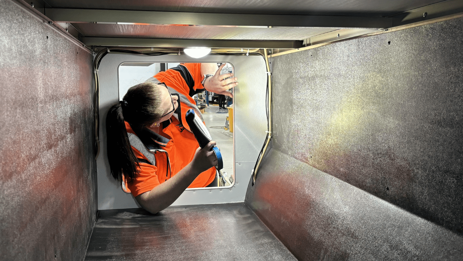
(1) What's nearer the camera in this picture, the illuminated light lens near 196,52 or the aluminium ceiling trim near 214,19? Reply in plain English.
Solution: The aluminium ceiling trim sits closer.
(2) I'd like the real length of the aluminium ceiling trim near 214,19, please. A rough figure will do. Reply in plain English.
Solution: 0.8 m.
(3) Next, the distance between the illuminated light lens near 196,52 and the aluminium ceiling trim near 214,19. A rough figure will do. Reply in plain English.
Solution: approx 0.4 m
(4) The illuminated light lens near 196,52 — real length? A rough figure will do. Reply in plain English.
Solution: My estimate is 0.1 m.
